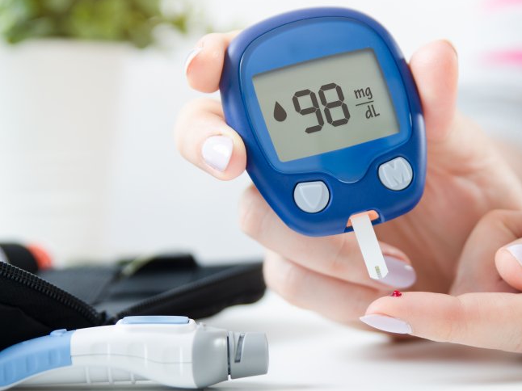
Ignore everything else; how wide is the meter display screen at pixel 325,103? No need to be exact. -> about 0.04m
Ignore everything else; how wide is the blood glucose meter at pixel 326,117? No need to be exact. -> about 0.06m
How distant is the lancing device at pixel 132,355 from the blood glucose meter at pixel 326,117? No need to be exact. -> about 0.10m
